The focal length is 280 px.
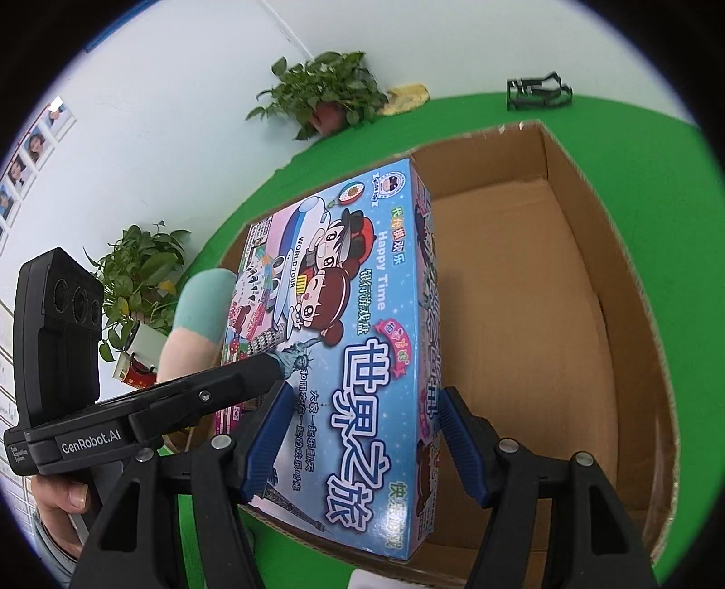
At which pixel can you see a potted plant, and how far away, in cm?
[331,95], 69.0 cm

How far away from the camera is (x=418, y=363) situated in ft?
0.311

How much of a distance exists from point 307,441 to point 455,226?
243mm

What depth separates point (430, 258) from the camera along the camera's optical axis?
0.402ft

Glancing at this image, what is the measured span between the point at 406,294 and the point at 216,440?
0.275ft

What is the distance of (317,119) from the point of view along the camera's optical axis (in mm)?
822

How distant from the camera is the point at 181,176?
0.729 m

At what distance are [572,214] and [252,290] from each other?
0.253m

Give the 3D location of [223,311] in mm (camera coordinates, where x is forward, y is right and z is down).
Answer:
(267, -149, -3)

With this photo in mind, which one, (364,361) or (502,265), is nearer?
(364,361)

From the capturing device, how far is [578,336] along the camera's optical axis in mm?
145

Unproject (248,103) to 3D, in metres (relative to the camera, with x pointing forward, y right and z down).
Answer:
(0.745, -0.431, -0.784)

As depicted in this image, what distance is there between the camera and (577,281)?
0.164m

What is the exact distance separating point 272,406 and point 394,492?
52 mm

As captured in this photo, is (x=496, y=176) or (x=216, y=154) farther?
(x=216, y=154)

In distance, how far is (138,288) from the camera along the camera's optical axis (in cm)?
56.1

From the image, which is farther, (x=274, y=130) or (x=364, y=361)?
(x=274, y=130)

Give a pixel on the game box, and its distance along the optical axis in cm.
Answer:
(358,326), 11.1 cm

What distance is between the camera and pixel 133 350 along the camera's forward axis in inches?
16.57
